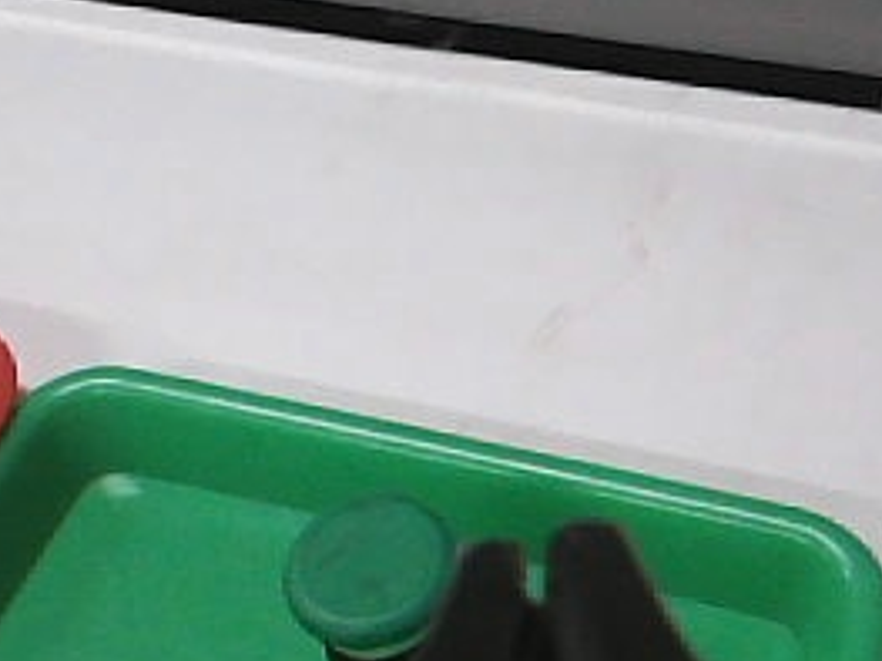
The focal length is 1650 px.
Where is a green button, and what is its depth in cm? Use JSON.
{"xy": [370, 568], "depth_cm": 36.2}
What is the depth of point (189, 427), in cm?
46.9
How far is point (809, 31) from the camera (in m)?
0.575
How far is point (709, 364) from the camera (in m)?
0.498
